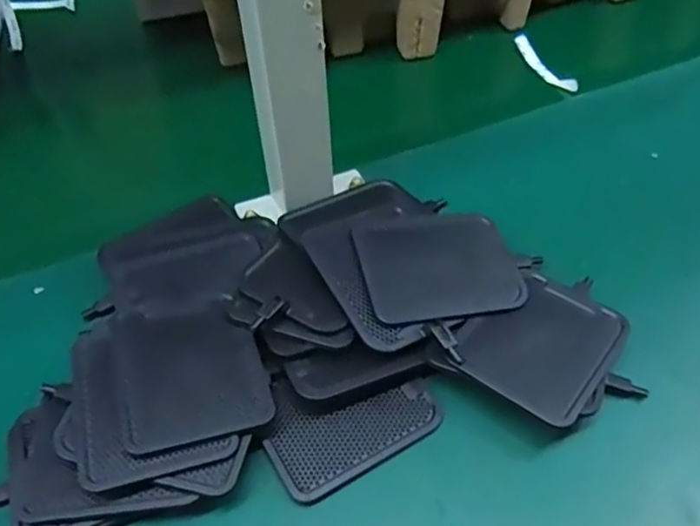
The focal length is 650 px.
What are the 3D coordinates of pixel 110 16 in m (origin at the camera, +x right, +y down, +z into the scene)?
(-0.287, -0.295, 0.773)

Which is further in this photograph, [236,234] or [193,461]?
[236,234]

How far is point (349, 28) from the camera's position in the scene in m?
0.603

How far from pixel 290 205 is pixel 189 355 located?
0.441ft

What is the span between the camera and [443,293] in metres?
0.397

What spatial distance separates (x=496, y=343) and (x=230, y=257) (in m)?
0.179

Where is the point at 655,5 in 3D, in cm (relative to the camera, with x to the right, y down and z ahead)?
(33.1, -27.8, 70.0)

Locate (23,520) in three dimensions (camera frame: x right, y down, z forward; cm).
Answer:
(-16.4, 13.0, 32.5)

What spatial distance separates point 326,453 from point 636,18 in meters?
0.603

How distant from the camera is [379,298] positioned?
1.268 ft

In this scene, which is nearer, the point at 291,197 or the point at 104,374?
the point at 104,374

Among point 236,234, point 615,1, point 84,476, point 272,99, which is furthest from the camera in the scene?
point 615,1

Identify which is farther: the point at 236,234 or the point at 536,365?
the point at 236,234

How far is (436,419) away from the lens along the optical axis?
14.58 inches

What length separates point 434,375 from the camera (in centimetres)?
38.9

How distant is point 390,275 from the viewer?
0.399 meters

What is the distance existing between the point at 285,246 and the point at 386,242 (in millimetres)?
67

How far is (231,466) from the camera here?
336 millimetres

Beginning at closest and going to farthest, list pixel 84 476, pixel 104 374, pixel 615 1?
1. pixel 84 476
2. pixel 104 374
3. pixel 615 1

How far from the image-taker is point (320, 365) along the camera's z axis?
37.6 centimetres

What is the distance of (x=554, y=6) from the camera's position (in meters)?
0.681

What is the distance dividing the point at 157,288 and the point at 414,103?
1.207 feet

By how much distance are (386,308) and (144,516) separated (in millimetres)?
173
